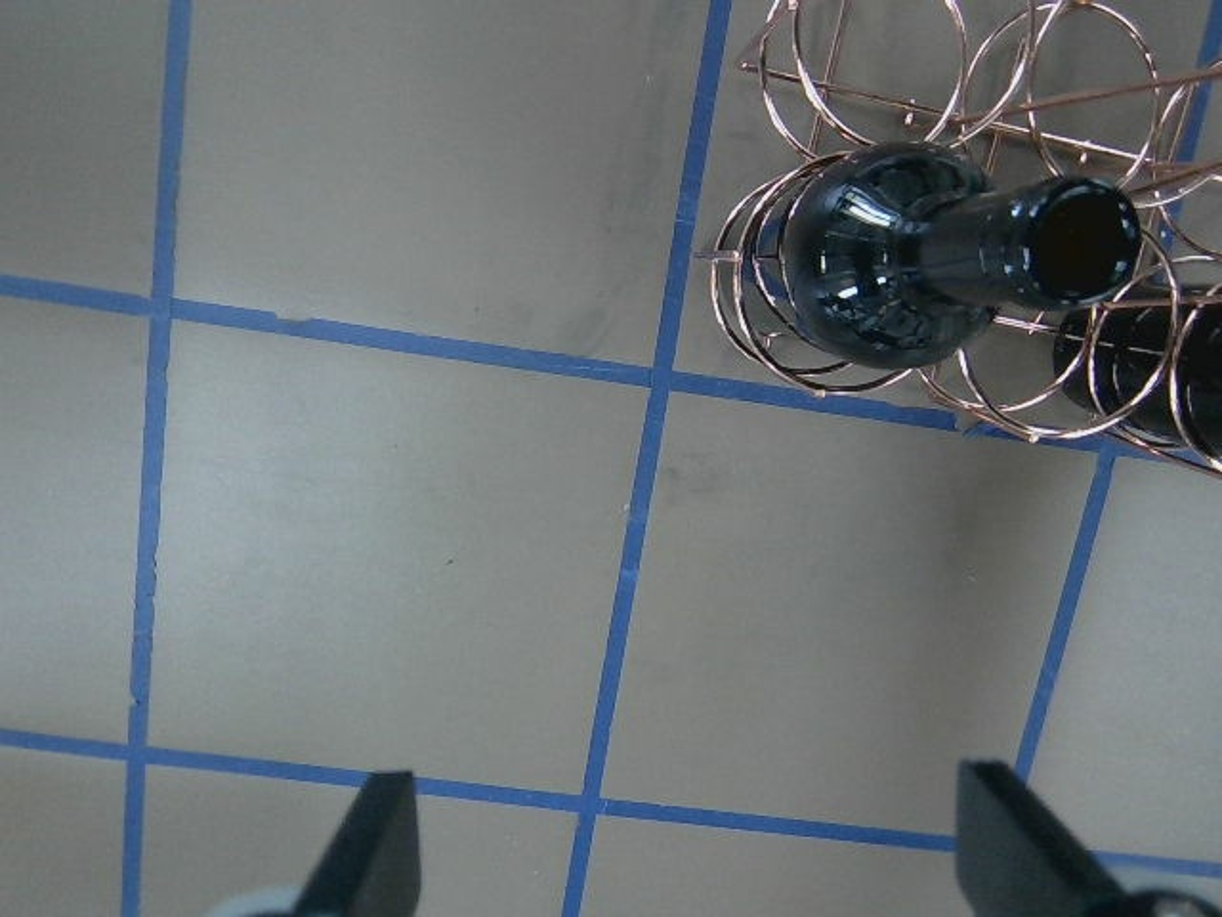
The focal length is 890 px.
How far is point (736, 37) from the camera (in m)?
0.411
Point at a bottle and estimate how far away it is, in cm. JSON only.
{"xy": [902, 249], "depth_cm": 25.8}
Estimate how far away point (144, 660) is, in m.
0.461
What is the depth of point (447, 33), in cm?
40.6
